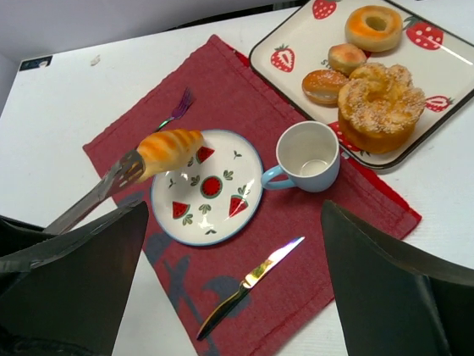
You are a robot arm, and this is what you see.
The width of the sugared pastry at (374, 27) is 94 millimetres.
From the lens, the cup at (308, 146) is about 492 millimetres away.
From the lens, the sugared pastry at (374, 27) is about 573 millimetres away.
